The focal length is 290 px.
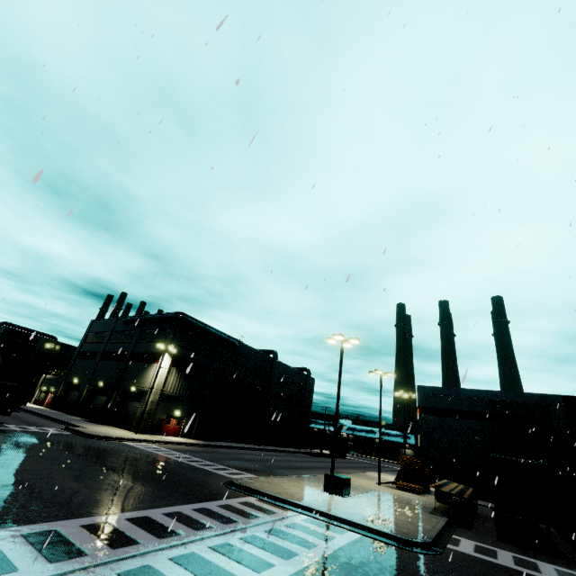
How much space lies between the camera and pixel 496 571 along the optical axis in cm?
1059

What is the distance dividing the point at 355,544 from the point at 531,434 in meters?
30.5

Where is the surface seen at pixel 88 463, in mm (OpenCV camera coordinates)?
(-10810, 9541, 15617)

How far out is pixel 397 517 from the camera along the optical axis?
49.2 ft

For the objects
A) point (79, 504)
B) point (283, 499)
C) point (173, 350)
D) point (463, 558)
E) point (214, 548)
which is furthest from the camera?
point (173, 350)

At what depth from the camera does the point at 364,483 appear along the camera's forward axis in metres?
25.3

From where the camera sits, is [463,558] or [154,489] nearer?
[463,558]

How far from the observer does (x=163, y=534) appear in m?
8.63

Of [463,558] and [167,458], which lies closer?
[463,558]

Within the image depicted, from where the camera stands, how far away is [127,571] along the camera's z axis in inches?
253

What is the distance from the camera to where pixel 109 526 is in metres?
8.46

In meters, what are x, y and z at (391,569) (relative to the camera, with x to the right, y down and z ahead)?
(3.25, 8.87, 9.08)

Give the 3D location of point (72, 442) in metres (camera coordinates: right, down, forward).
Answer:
(-15.93, 11.41, 21.28)

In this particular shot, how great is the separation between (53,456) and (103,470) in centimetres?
348

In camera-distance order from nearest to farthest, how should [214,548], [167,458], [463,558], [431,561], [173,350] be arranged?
[214,548] < [431,561] < [463,558] < [167,458] < [173,350]

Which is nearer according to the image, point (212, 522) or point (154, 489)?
point (212, 522)

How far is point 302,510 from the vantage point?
1373 centimetres

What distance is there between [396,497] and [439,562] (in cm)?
1239

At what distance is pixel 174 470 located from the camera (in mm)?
17969

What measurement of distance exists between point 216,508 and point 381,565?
6.60 metres

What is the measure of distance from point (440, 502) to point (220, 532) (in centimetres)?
2107

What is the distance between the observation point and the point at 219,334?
4250 centimetres

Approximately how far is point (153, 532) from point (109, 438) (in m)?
21.7
